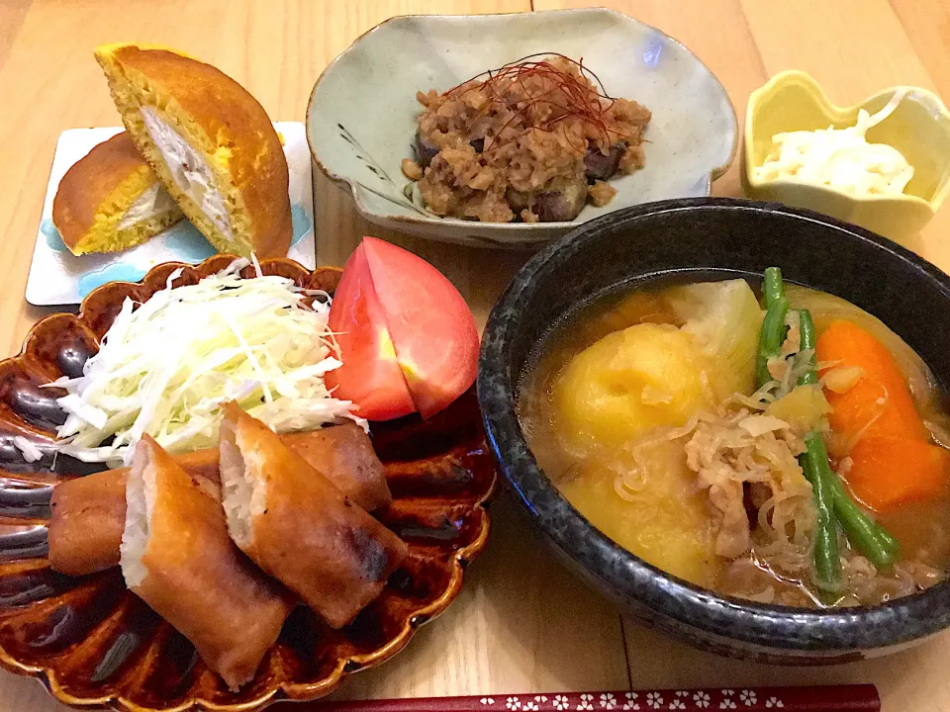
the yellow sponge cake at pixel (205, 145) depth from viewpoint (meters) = 0.377
